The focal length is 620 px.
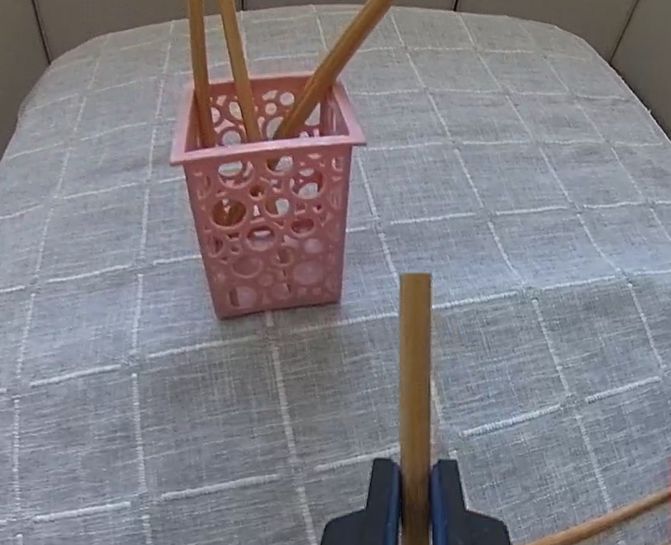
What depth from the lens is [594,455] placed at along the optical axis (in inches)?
8.52

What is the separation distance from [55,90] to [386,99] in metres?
0.29

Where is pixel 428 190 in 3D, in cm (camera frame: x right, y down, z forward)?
(5.9, -5.4, 32.4)

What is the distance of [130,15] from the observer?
0.76 meters

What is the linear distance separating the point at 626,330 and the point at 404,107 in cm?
22.8

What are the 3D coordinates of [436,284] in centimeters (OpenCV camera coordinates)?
(5.4, 0.6, 27.3)

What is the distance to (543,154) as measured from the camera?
356mm

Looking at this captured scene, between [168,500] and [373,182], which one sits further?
[373,182]

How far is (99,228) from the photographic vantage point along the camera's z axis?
0.29 m

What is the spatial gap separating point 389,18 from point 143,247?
1.071 feet

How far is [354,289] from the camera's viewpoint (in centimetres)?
27.1

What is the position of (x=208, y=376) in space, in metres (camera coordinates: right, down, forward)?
(-0.061, 0.048, 0.235)

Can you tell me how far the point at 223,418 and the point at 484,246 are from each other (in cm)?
17.9

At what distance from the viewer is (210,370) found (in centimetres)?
23.7

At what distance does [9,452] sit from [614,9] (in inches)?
45.89

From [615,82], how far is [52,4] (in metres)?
0.86

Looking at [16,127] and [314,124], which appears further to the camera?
[16,127]

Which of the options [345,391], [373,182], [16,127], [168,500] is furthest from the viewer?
[16,127]

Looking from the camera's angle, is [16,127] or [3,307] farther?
[16,127]

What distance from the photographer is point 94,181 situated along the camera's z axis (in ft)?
1.05

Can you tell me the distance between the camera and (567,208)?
1.064 ft

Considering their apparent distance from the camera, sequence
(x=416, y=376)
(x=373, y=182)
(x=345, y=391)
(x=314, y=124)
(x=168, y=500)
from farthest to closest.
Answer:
1. (x=373, y=182)
2. (x=314, y=124)
3. (x=345, y=391)
4. (x=168, y=500)
5. (x=416, y=376)

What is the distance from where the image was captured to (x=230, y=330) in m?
0.25
